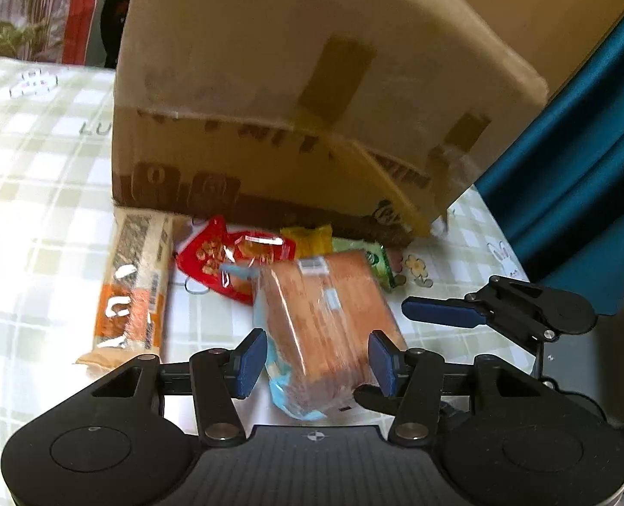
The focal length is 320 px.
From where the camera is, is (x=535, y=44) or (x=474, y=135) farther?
(x=535, y=44)

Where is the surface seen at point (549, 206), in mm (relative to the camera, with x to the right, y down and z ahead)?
(476, -95, 520)

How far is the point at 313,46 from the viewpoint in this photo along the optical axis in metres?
0.133

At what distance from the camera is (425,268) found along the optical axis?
1.066ft

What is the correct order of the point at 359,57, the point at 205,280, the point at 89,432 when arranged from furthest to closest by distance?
the point at 205,280
the point at 359,57
the point at 89,432

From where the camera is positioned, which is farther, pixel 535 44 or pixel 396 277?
pixel 535 44

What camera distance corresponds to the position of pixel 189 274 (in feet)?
0.638

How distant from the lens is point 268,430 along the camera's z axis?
2.38 inches

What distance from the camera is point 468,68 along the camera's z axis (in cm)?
13.7

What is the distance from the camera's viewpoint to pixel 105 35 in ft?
2.890

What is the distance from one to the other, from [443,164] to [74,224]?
0.252 meters

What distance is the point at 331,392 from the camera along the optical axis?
136mm

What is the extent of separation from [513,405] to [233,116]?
0.175 meters

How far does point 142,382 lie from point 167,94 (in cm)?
14.4

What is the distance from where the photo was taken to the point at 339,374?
0.440ft

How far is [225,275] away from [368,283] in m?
0.092

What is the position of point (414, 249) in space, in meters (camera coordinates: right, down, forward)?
(0.109, -0.004, 0.335)
